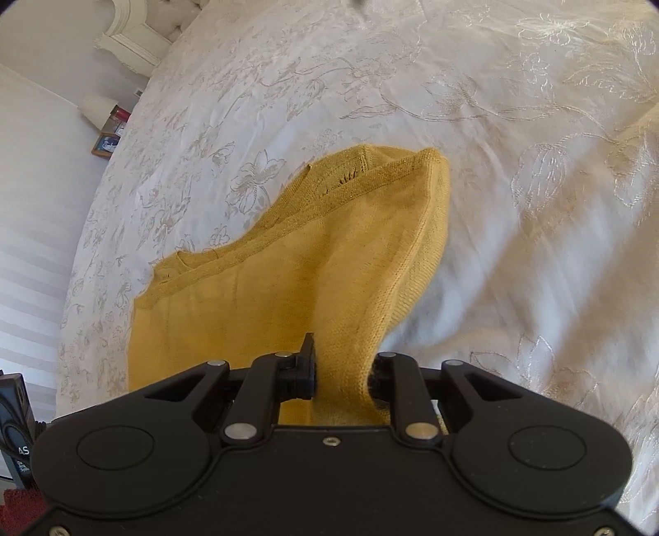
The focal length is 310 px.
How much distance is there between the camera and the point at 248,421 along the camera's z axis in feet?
0.194

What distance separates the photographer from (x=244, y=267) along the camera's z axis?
25.3 centimetres

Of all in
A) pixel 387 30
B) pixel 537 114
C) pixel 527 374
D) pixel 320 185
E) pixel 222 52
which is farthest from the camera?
pixel 222 52

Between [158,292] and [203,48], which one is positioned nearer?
[158,292]

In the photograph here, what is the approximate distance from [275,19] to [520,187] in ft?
2.187

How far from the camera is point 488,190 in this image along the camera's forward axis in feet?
0.538

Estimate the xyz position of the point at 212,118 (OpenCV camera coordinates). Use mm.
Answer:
(-200, -251, 431)

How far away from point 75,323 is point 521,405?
0.906 meters

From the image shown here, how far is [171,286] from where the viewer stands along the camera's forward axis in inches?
12.80

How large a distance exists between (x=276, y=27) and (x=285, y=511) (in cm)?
69.6

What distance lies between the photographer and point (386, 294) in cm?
11.4

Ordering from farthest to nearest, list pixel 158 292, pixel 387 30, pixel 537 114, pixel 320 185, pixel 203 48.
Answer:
1. pixel 203 48
2. pixel 158 292
3. pixel 387 30
4. pixel 320 185
5. pixel 537 114

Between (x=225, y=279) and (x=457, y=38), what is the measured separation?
1.018 feet

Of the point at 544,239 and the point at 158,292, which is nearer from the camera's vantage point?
the point at 544,239

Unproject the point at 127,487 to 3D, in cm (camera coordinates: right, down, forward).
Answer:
(-3.6, 3.7, 3.4)

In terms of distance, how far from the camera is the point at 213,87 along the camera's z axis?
1.704ft

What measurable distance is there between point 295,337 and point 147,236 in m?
0.380

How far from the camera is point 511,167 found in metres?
0.156

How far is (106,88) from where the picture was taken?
1.235 meters

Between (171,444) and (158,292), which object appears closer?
(171,444)

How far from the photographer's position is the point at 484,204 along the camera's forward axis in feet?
0.537

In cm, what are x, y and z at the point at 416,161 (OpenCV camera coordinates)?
(4.4, -6.0, 15.5)

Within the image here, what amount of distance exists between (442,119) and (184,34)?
4.524 feet
